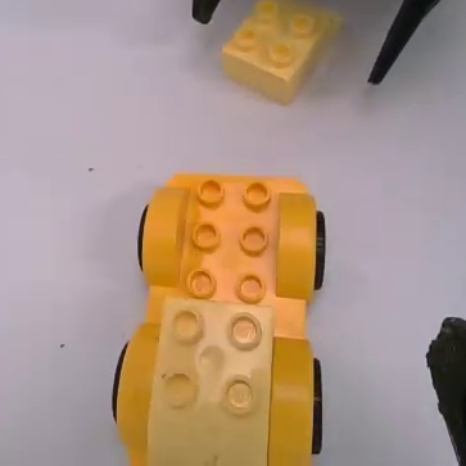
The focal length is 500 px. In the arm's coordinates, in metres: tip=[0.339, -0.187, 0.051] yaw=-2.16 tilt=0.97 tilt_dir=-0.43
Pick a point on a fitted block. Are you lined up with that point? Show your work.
Fitted block: at (213, 420)
Going straight down, the gripper lands at: (224, 369)
Gap right in the image: about -0.004 m
Gap up in the image: about -0.012 m
Image right, in the arm's axes = (cos(yaw), sin(yaw)) = (cos(-2.16), sin(-2.16)) = (-0.556, -0.831)
Image up, in the arm's axes = (-sin(yaw), cos(yaw)) = (0.831, -0.556)
Move = gap right * image right + gap up * image up = -0.004 * (-0.556, -0.831) + (-0.012) * (0.831, -0.556) = (-0.008, 0.010) m
Target = tip + move = (0.339, -0.187) + (-0.008, 0.010) = (0.331, -0.177) m
Length of the move = sqrt((-0.008)^2 + 0.010^2) = 0.013 m
Lined up (within 0.02 m)? 0.013 < 0.02, so yes
